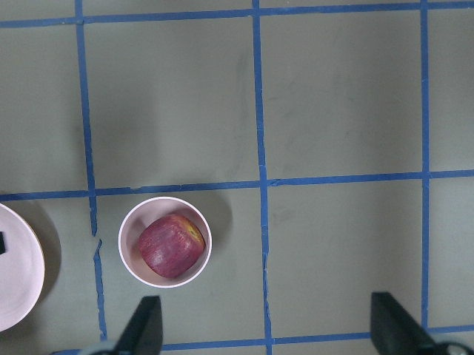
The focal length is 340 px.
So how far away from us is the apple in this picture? approx. 454 mm
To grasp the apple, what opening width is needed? approx. 81 mm
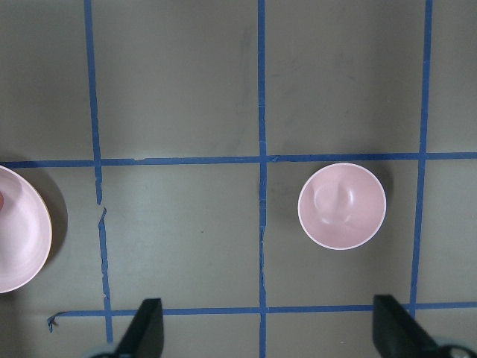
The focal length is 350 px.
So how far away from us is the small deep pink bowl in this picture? approx. 521 mm
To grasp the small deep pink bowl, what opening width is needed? approx. 119 mm
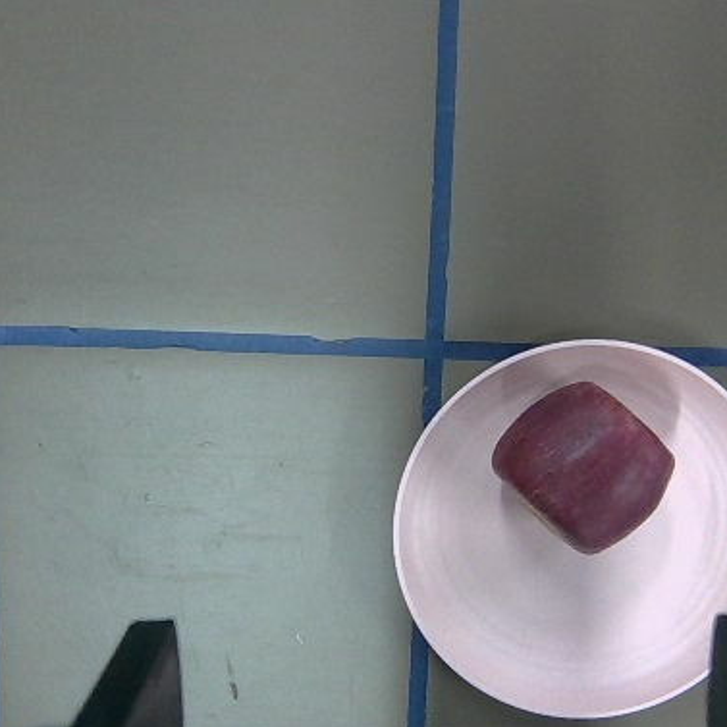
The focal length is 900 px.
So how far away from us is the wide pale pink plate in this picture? approx. 490 mm
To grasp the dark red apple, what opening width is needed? approx. 74 mm
